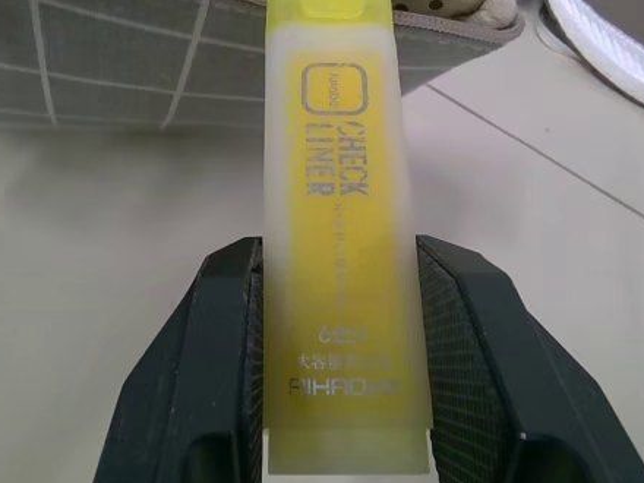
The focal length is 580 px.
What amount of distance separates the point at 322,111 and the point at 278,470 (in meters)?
0.057

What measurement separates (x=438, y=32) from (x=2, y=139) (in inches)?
6.21

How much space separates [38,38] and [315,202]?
0.088 meters

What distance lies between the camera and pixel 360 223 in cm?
9.0

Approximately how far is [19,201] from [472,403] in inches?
6.88

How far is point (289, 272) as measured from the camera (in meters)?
0.087

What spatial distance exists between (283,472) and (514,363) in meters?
0.036

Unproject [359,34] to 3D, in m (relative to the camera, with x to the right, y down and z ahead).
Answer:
(0.007, -0.038, 0.106)

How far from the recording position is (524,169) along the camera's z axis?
283mm

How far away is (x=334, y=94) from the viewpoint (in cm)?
10.0

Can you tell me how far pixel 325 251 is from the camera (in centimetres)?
8.8

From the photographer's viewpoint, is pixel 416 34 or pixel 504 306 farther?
pixel 416 34

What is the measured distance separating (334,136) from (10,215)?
14.0 cm

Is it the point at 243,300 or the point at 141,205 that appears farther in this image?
the point at 141,205

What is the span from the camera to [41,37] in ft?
0.426

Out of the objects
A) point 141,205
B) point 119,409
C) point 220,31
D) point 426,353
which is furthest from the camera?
point 141,205

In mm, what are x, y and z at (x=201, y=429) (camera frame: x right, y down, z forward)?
(-12, 19, 59)

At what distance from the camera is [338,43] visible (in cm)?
10.4

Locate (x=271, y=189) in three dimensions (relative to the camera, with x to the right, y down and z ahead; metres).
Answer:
(-0.008, -0.009, 0.094)

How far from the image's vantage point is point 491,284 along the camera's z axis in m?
0.078

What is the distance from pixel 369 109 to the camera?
100mm

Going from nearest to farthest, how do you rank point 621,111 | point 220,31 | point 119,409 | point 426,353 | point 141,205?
point 119,409, point 426,353, point 220,31, point 141,205, point 621,111

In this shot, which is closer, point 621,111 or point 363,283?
point 363,283
